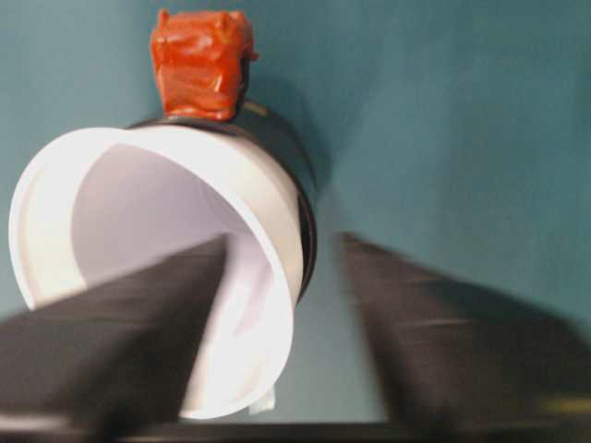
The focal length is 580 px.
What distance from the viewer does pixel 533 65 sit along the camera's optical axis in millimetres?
201

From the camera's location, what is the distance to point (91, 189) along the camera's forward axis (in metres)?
0.161

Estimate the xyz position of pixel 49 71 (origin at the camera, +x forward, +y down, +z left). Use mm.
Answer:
(207, -64, 93)

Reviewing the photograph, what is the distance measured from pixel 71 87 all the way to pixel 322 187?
0.326ft

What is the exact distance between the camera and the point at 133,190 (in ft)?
0.576

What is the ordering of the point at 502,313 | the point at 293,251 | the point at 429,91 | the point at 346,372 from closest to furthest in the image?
the point at 502,313, the point at 293,251, the point at 429,91, the point at 346,372

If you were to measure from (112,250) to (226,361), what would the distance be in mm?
48

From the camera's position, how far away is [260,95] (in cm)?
20.8

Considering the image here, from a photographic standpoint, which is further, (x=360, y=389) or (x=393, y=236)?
(x=360, y=389)

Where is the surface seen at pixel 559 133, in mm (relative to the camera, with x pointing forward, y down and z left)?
(210, -42, -92)

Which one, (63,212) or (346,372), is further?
(346,372)

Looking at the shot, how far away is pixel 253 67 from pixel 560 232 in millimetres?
133

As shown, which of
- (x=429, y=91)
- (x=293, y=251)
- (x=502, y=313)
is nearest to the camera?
(x=502, y=313)

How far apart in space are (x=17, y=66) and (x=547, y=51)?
0.188 metres

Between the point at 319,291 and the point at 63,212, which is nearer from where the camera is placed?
the point at 63,212

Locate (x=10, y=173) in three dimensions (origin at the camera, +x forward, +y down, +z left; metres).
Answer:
(0.223, -0.029, 0.115)

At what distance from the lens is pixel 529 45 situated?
0.651 ft

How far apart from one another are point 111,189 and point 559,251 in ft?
0.557

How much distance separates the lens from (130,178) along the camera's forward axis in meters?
0.172

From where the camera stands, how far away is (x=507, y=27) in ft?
0.644

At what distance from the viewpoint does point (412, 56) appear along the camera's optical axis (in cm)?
20.1

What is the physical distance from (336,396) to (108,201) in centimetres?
14.1

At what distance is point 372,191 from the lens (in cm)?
22.1
